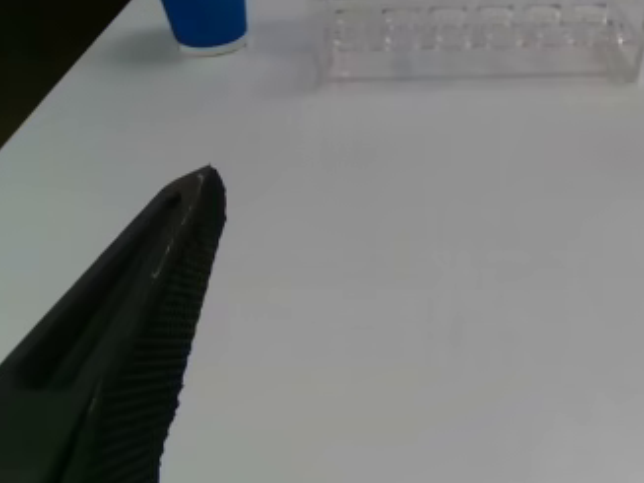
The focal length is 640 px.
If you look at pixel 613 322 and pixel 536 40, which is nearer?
pixel 613 322

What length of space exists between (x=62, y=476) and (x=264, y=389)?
20.9 centimetres

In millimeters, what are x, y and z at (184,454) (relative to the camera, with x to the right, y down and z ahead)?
(-52, 82, 260)

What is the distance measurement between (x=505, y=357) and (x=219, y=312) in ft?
0.44

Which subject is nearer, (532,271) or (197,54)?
(532,271)

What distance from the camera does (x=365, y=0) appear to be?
42.7 cm

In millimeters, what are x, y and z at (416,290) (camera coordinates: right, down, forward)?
(47, 24, 308)

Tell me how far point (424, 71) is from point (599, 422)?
0.967 feet

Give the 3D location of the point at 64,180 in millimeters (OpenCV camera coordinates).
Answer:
(-155, -38, 409)

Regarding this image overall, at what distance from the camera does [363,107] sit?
17.30 inches

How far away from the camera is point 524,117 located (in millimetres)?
412

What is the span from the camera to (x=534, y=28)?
0.43 meters

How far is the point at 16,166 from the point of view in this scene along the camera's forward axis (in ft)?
1.40

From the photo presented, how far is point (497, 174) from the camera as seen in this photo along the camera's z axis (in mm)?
369

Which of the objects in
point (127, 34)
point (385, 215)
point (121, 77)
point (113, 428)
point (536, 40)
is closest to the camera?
point (113, 428)

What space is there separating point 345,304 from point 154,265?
21.5 cm

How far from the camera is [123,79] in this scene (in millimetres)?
501

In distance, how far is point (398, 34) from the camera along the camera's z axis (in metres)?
0.44

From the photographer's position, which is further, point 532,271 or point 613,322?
point 532,271

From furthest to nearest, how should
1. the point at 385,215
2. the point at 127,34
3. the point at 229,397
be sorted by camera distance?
1. the point at 127,34
2. the point at 385,215
3. the point at 229,397

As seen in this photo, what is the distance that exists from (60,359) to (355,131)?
1.147 ft

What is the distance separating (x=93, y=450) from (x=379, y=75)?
422 mm

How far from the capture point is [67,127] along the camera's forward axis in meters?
0.46
